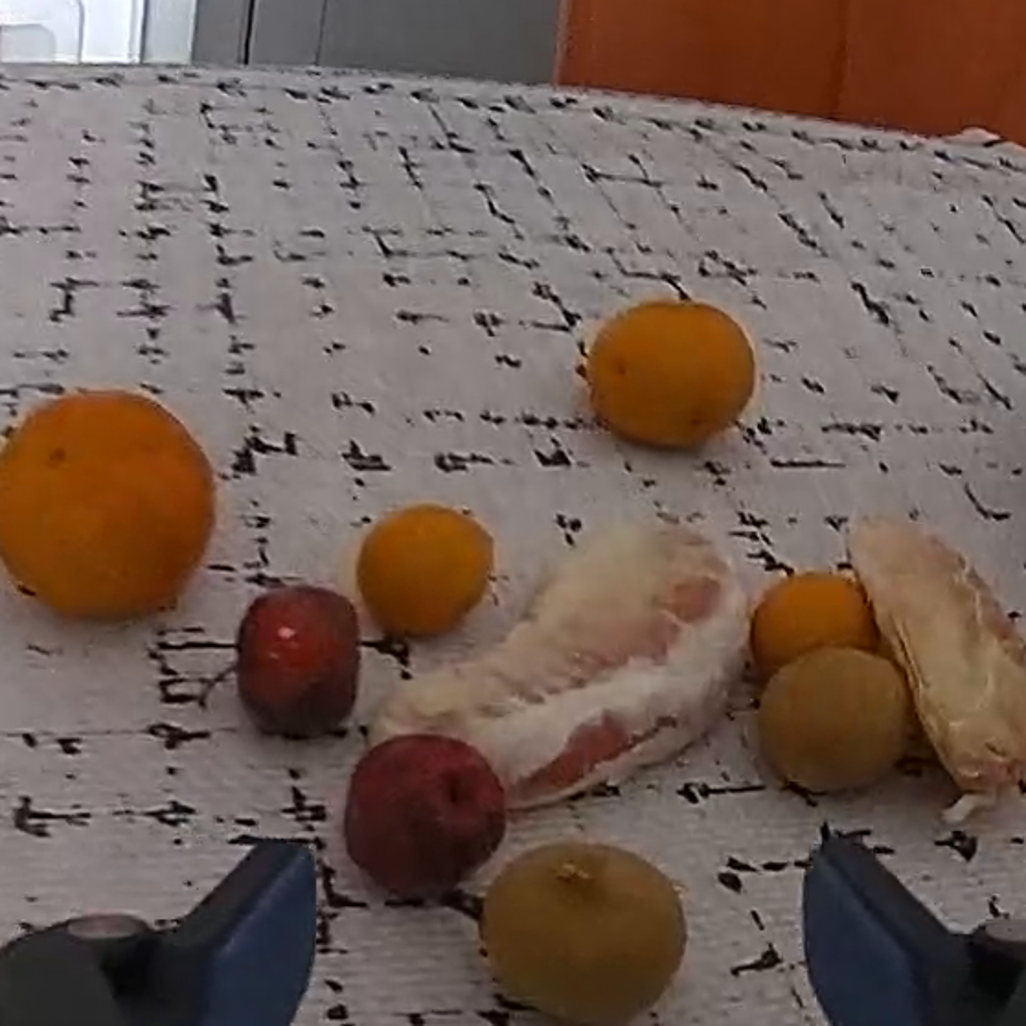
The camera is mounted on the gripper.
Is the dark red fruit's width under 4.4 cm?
yep
